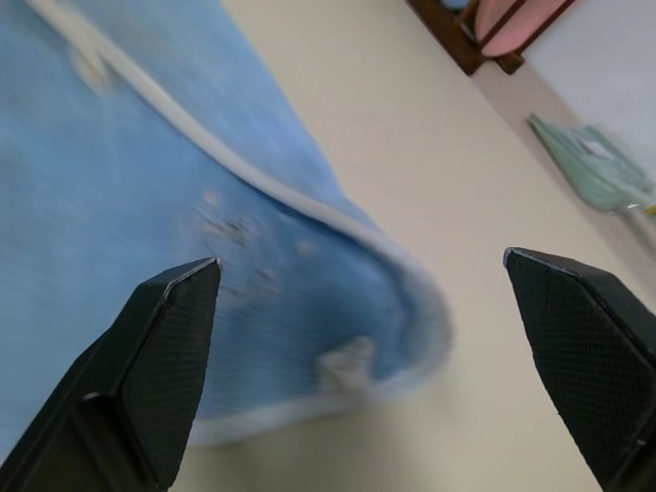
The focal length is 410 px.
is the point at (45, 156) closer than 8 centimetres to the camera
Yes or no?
No
